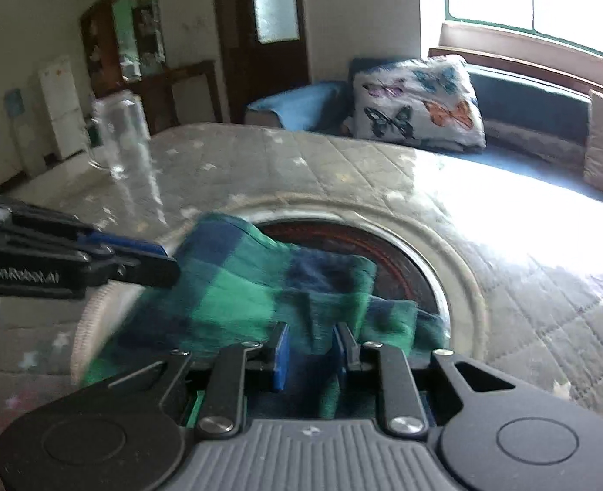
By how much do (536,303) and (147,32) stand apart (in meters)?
4.150

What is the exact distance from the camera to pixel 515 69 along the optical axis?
1.479 metres

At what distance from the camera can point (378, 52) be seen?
173.3 cm

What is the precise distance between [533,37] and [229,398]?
8.662ft

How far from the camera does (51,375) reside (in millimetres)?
185

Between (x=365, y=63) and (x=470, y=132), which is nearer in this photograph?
(x=470, y=132)

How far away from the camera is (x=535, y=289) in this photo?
216mm

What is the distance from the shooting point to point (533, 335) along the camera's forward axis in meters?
0.182

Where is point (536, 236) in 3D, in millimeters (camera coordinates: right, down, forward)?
(241, -11, 270)

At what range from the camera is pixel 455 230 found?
0.949 ft

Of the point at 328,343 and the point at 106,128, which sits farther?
the point at 106,128

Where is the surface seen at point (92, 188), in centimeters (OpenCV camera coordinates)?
(-38.0, -10.6, 49.4)

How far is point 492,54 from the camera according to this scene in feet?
5.262

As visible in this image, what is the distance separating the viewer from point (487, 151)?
132.4 centimetres

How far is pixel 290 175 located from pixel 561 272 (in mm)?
337

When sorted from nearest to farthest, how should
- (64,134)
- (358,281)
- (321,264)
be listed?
(358,281), (321,264), (64,134)

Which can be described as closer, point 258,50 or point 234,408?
point 234,408

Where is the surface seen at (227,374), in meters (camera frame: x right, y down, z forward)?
(-0.020, 0.034, 0.079)

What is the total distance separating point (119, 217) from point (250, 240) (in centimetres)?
26.0

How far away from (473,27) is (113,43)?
181.67 inches

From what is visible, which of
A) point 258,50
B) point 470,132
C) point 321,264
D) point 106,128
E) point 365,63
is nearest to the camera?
point 321,264

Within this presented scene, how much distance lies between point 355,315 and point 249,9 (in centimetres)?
299.9

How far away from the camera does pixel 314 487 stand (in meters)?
0.041
